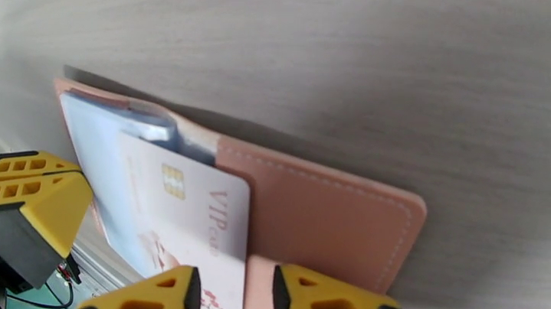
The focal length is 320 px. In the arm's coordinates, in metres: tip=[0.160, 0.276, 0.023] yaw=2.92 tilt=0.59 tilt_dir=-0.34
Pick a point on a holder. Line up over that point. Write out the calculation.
Holder: at (321, 219)
Going straight down, the gripper lands at: (266, 261)
Gap right in the image ≈ 0.015 m
Gap up in the image ≈ 0.024 m
Image right, in the arm's axes = (cos(yaw), sin(yaw)) = (cos(2.92), sin(2.92)) = (-0.976, 0.220)
Image up, in the arm's axes = (-sin(yaw), cos(yaw)) = (-0.220, -0.976)
Move = gap right × image right + gap up × image up = 0.015 × (-0.976, 0.220) + 0.024 × (-0.220, -0.976) = (-0.020, -0.020) m
New position = tip + move = (0.160, 0.276) + (-0.020, -0.020) = (0.140, 0.256) m
Distance to move = √((-0.020)² + (-0.020)²) = 0.028 m
Lined up already (within 0.02 m)? 0.028 ≥ 0.02, so no
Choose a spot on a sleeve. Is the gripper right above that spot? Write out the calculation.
Sleeve: at (95, 170)
Going straight down, the gripper lands at: (266, 261)
Gap right in the image ≈ -0.088 m
Gap up in the image ≈ 0.006 m
Image right, in the arm's axes = (cos(yaw), sin(yaw)) = (cos(2.92), sin(2.92)) = (-0.976, 0.220)
Image up, in the arm's axes = (-sin(yaw), cos(yaw)) = (-0.220, -0.976)
Move = gap right × image right + gap up × image up = -0.088 × (-0.976, 0.220) + 0.006 × (-0.220, -0.976) = (0.085, -0.025) m
New position = tip + move = (0.160, 0.276) + (0.085, -0.025) = (0.245, 0.251) m
Distance to move = √(0.085² + (-0.025)²) = 0.089 m
Lined up (within 0.02 m)? 0.089 ≥ 0.02, so no
